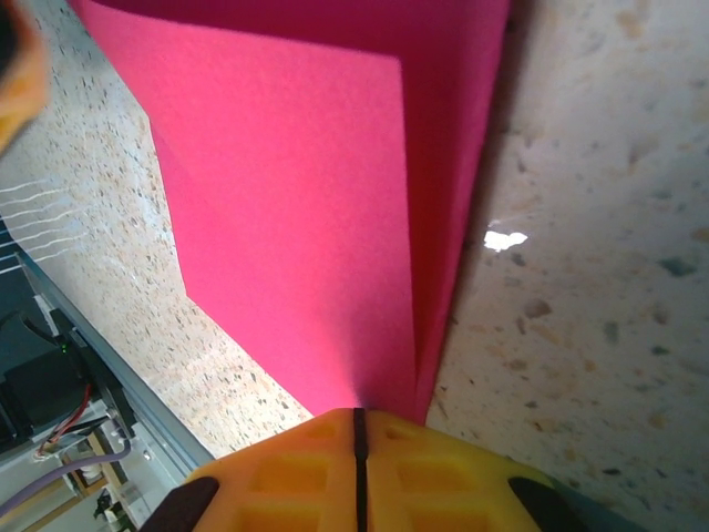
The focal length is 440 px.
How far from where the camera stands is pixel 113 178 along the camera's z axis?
0.508ft

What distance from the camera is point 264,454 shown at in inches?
2.72

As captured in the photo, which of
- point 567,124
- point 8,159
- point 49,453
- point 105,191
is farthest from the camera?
point 49,453

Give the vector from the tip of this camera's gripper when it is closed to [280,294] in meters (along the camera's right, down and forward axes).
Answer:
(-0.018, -0.029, 0.004)

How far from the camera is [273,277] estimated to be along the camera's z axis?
0.317 feet

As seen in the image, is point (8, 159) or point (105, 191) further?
point (8, 159)

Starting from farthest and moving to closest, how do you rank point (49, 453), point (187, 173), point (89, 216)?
1. point (49, 453)
2. point (89, 216)
3. point (187, 173)

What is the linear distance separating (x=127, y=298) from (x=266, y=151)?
172 millimetres

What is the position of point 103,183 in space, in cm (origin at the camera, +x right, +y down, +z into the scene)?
(-9.7, -3.4, 16.6)

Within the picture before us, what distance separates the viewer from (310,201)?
7.5 centimetres

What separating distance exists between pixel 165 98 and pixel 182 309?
0.274ft

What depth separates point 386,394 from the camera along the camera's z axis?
3.26 inches

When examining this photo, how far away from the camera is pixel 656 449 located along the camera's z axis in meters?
0.050

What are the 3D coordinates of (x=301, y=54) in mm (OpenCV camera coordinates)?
(-8, -31, 63)

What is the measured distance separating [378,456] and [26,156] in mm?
297

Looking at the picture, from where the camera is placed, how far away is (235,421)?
0.167 m

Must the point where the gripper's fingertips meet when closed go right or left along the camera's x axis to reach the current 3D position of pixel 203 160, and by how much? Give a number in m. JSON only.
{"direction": "left", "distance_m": 0.036}

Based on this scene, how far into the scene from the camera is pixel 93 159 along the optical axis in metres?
0.163

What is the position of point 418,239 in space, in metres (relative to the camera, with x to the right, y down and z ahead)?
(0.009, -0.004, 0.062)

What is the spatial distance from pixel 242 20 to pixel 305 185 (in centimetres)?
2.8

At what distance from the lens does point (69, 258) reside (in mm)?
298

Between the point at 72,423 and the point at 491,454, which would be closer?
the point at 491,454

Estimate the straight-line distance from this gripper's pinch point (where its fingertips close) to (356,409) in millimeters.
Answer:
7

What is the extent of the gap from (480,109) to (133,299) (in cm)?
20.3

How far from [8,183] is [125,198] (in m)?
0.313

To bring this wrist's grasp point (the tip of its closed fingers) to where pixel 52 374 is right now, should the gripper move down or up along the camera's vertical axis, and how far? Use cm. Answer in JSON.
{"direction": "down", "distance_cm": 6.4}
